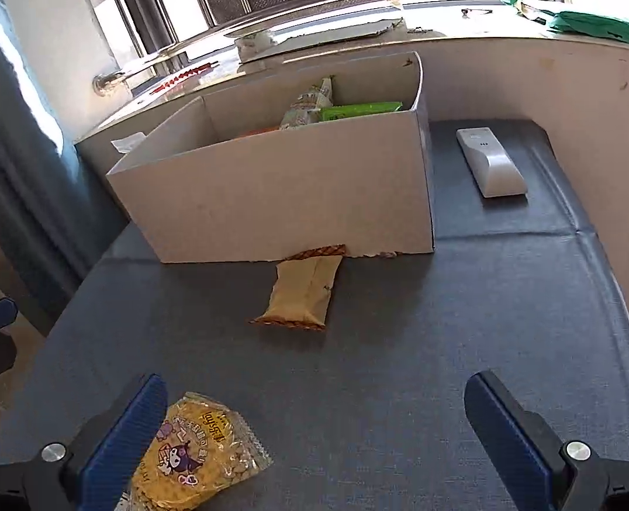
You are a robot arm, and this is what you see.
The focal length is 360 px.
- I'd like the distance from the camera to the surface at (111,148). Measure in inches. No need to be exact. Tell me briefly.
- Along the camera's viewing axis, the surface at (111,148) is 25 inches out.
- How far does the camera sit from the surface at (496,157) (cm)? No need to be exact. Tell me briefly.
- The estimated depth of the surface at (496,157) from the camera is 31 centimeters.
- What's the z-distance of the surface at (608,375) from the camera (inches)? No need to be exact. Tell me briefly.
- From the viewpoint of this photo, the surface at (608,375) is 6 inches away.
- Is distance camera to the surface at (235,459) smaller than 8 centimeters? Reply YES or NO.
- NO
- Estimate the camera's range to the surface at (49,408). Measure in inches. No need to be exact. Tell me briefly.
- The distance from the camera to the surface at (49,408) is 10 inches.
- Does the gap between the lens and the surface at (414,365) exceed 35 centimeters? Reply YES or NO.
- NO
